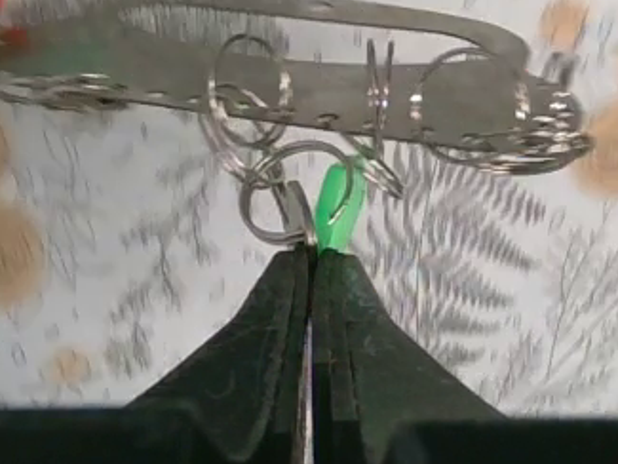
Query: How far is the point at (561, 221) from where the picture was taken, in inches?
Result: approx. 12.7 inches
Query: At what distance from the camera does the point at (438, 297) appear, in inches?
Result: approx. 12.9 inches
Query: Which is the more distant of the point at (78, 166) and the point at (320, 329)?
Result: the point at (78, 166)
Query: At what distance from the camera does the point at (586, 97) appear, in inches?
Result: approx. 11.9 inches
